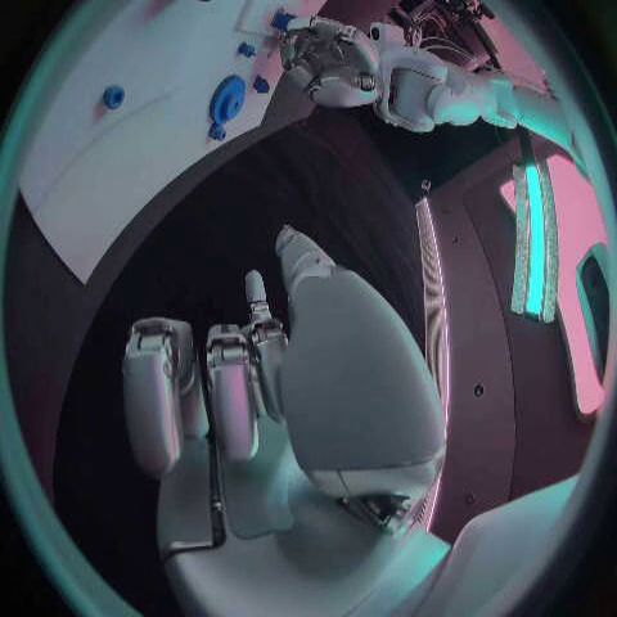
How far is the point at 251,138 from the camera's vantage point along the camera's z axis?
1.106ft

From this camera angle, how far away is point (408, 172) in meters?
2.11

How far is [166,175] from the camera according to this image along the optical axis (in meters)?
0.16

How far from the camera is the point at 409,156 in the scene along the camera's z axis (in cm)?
197.6

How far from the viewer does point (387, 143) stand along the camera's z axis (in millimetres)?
1936

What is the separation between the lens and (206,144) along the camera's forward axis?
0.19 m

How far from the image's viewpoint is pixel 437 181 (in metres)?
2.02

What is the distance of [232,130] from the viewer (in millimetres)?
224

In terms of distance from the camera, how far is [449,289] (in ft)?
4.42
